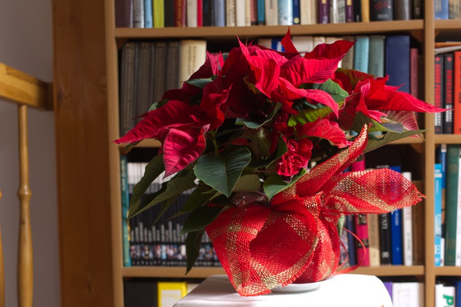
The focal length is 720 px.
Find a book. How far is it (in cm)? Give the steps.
Position in the image: (438, 214)
Opposite edges: (438, 163), (438, 266)
Span in the image = 266 − 163 = 103 px
Actual span ≈ 23.5 cm
Depth = focal length × actual span ÷ span in the image = 720 × 23.5 ÷ 103 = 164.3 cm
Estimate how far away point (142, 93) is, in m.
1.663
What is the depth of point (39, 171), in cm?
185.8
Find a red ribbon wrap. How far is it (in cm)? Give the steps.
Position in the image: (304, 223)
Opposite edges: (225, 269), (395, 171)
Span in the image = √((395 − 225)² + (269 − 171)²) = 196 px
Actual span ≈ 29.0 cm
Depth = focal length × actual span ÷ span in the image = 720 × 29.0 ÷ 196 = 106.5 cm
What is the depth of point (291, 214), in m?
1.065
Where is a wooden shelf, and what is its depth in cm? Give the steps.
Position in the image: (268, 31)
Opposite edges: (115, 35), (422, 26)
Span in the image = √((422 − 115)² + (35 − 26)²) = 307 px
Actual span ≈ 69.6 cm
Depth = focal length × actual span ÷ span in the image = 720 × 69.6 ÷ 307 = 163.2 cm
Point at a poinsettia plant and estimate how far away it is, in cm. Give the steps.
Position in the image: (261, 128)
Opposite edges: (133, 190), (397, 87)
Span in the image = √((397 − 133)² + (190 − 87)²) = 283 px
Actual span ≈ 41.8 cm
Depth = focal length × actual span ÷ span in the image = 720 × 41.8 ÷ 283 = 106.3 cm
